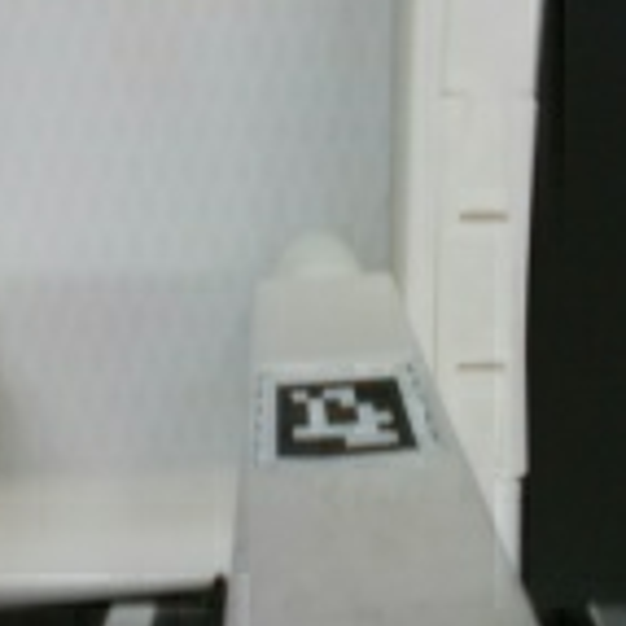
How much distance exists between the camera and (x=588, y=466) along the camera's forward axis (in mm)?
195

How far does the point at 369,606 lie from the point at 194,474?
11.8 cm

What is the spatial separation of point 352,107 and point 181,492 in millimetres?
70

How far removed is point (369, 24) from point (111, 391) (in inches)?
3.40

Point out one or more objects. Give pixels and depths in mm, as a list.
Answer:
- clasped leg (378, 549): 74 mm

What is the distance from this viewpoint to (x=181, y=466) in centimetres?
18.4

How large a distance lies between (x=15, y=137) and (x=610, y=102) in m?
0.153

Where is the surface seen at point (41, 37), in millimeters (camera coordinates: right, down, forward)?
(-67, -38, 172)

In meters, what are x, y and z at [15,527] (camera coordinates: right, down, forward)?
(-0.071, 0.029, 0.167)

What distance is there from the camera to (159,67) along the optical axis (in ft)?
0.570

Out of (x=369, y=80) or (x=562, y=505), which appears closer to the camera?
(x=369, y=80)

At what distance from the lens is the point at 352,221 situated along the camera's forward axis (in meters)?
0.181

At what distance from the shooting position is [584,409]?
193 millimetres

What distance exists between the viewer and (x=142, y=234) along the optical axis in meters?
0.179

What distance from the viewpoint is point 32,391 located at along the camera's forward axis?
183mm

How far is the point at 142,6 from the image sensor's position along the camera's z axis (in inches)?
6.75

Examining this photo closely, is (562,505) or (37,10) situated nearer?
(37,10)
